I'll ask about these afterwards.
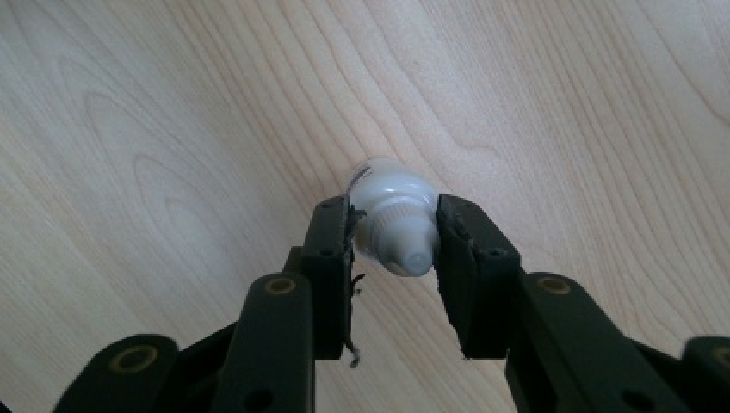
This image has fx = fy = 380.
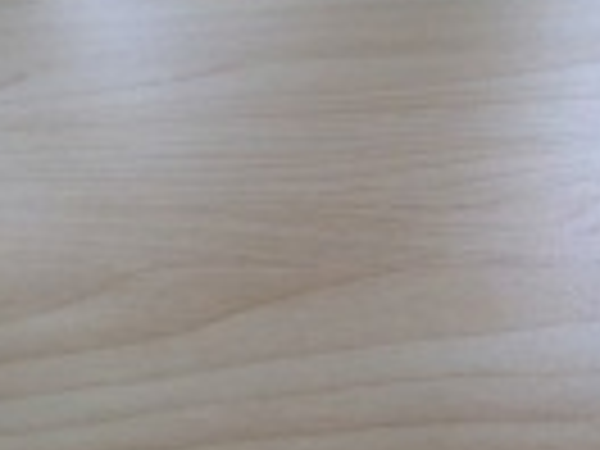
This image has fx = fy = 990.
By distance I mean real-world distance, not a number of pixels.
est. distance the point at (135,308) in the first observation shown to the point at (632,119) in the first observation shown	23.2 centimetres
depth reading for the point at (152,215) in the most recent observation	23.3 centimetres
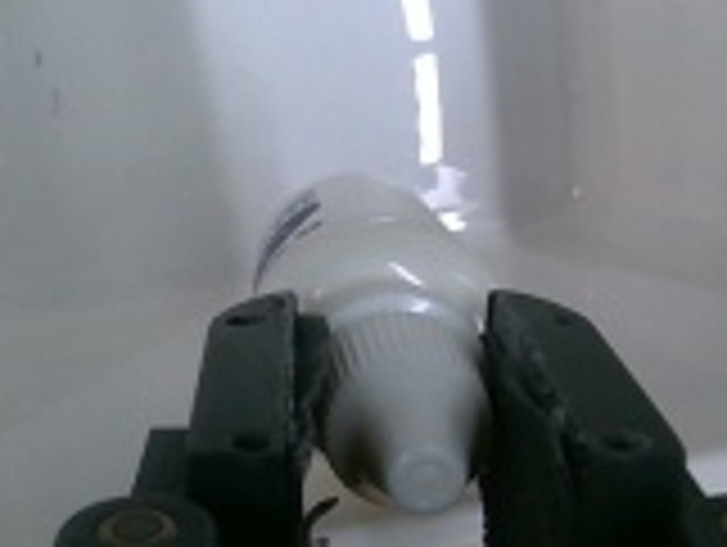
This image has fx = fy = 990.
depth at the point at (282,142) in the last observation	22.6 centimetres
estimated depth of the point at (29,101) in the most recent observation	21.6 centimetres
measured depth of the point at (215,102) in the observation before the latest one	27.5 centimetres
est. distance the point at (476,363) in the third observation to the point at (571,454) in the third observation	2.6 centimetres
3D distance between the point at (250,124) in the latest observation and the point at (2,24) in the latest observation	5.8 centimetres
